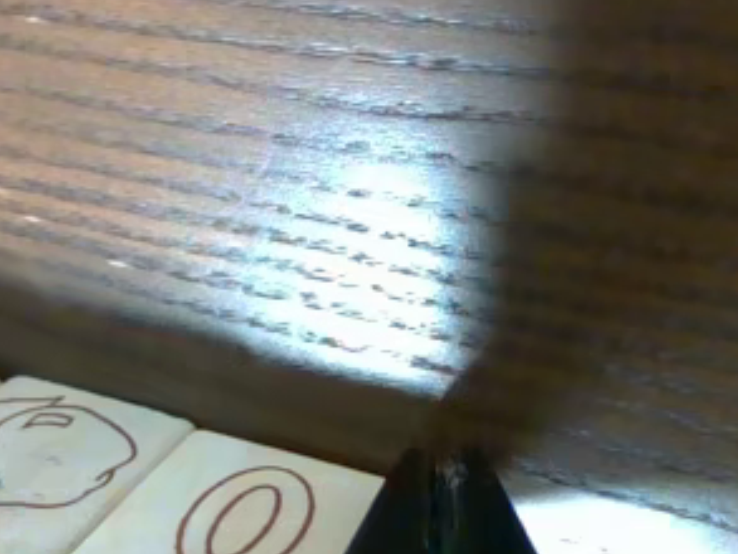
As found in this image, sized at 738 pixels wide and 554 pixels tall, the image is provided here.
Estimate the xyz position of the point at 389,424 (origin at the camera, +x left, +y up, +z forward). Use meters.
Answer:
(-0.003, -0.018, 0.102)

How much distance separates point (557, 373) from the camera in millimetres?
92

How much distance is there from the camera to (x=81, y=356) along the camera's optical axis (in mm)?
115

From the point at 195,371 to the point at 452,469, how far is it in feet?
0.12

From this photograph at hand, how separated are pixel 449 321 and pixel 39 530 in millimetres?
51

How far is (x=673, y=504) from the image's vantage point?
0.09m

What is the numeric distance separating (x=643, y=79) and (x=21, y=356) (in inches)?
3.60

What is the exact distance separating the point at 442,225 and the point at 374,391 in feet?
0.08

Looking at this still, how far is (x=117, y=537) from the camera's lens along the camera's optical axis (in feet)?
0.31

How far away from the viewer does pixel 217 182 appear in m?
0.10

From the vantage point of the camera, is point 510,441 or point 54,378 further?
point 54,378

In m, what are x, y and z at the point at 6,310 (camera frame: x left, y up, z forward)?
(0.050, -0.004, 0.117)

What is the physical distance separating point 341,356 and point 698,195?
0.150 feet

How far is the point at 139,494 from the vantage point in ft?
0.33

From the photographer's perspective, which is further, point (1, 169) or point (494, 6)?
point (1, 169)

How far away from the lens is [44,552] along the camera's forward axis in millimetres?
91

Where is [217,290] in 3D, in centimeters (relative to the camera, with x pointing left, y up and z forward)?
(1.9, -0.2, 10.4)

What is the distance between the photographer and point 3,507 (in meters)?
0.10

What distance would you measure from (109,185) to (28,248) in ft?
0.06

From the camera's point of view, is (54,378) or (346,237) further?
(54,378)

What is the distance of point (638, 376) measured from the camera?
8.9cm
